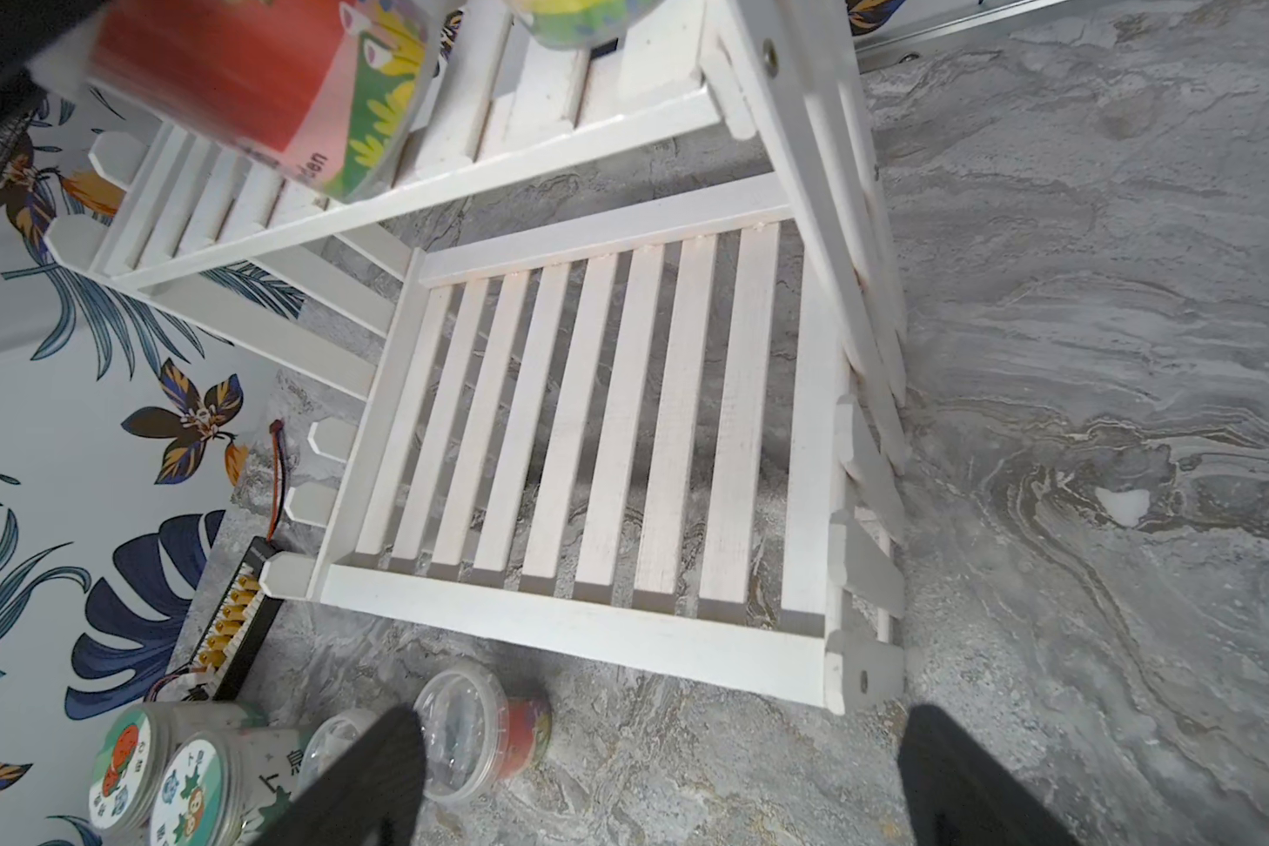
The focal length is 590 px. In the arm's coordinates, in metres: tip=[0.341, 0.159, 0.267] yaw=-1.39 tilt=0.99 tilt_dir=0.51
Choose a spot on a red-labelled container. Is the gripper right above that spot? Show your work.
Red-labelled container: pixel (265, 53)
Going straight down, the gripper lands at: (887, 723)
Offset right in the image ≈ -0.077 m
Offset up in the image ≈ 0.130 m
Image right, in the arm's axes = (cos(yaw), sin(yaw)) = (cos(-1.39), sin(-1.39)) = (0.180, -0.984)
Image up, in the arm's axes = (-sin(yaw), cos(yaw)) = (0.984, 0.180)
Move = offset right × image right + offset up × image up = -0.077 × (0.180, -0.984) + 0.130 × (0.984, 0.180) = (0.114, 0.099) m
Goal = tip + move = (0.341, 0.159) + (0.114, 0.099) = (0.455, 0.258) m
Distance to move = √(0.114² + 0.099²) = 0.151 m
Lined up (within 0.02 m)? 0.151 ≥ 0.02, so no
